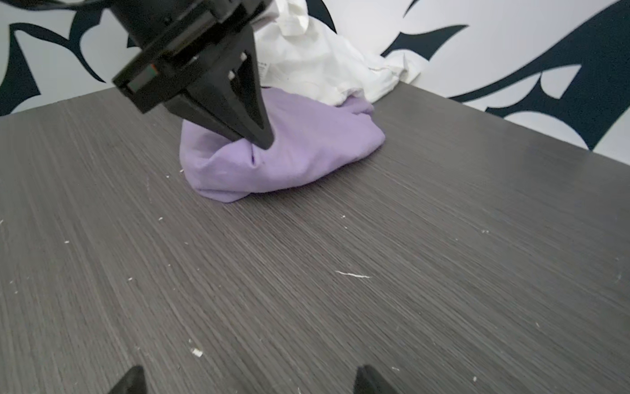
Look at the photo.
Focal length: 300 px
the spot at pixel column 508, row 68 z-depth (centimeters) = 45.8
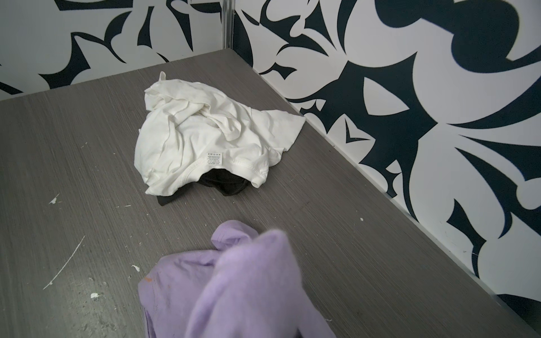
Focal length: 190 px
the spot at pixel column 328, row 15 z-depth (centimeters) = 45.5
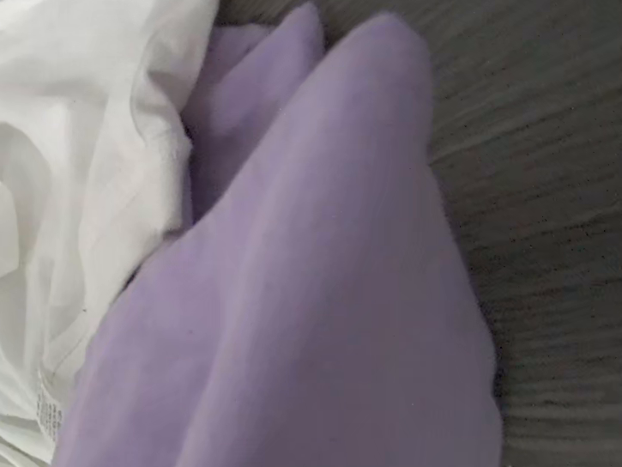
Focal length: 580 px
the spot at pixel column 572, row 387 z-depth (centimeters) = 14.9
